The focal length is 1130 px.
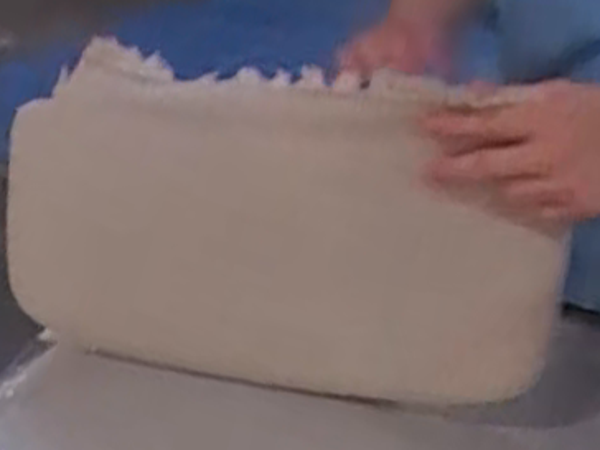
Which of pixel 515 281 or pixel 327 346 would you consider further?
pixel 327 346

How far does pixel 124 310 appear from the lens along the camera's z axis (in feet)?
3.201

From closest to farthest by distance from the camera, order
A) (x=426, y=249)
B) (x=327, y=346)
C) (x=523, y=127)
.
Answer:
(x=523, y=127)
(x=426, y=249)
(x=327, y=346)

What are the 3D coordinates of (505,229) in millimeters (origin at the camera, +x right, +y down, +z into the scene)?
(145, 3, 799)

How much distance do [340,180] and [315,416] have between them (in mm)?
211

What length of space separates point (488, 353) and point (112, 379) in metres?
0.319

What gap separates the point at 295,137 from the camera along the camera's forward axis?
84.1 centimetres

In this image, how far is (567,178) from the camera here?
753mm

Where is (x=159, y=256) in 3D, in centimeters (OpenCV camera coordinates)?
(-11.8, 2.6, 95.3)

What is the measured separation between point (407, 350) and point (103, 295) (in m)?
0.271

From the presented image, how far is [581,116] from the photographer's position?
0.723m

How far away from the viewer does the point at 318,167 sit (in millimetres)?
834

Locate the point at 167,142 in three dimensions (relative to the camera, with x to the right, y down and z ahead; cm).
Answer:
(-10.4, -6.5, 89.1)

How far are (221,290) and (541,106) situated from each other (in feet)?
1.078

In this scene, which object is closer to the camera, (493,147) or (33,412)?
(493,147)

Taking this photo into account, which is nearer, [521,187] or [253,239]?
[521,187]

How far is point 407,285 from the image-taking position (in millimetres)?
864

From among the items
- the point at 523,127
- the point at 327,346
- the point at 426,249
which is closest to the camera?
the point at 523,127

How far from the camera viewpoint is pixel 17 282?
995 millimetres

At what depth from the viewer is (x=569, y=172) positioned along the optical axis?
0.748 metres

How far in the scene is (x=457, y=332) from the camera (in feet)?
2.861

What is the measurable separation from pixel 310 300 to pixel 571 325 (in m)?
0.245

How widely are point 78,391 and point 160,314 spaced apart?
3.68 inches
